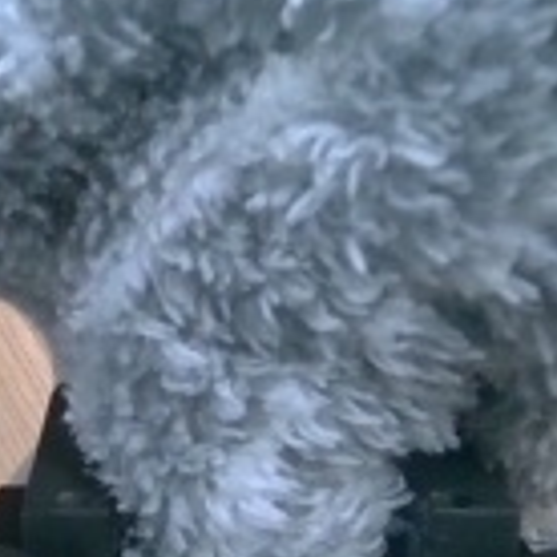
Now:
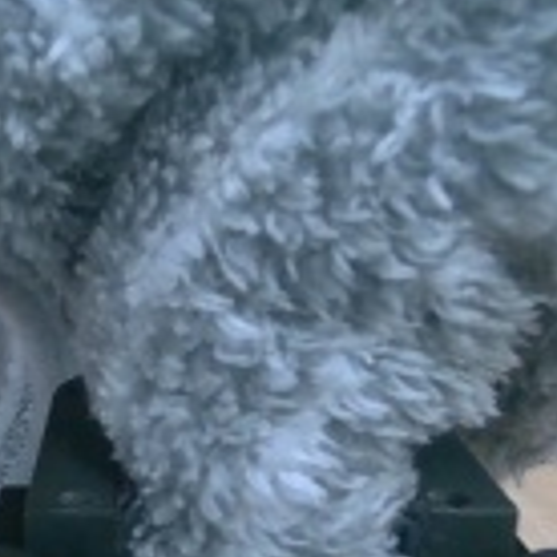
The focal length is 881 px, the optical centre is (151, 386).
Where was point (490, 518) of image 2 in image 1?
on the gripper
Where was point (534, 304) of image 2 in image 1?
moved
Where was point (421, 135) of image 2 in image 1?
moved
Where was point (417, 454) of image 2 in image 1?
on the gripper
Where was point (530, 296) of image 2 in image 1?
moved
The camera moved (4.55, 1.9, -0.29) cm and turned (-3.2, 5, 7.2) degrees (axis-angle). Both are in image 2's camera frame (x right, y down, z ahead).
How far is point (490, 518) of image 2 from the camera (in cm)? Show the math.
In image 1: it moves with the camera, so can't triangulate
Depth ≈ 7.4 cm
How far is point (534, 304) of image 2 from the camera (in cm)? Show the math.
In image 1: it moved, so can't triangulate
Depth ≈ 7.3 cm
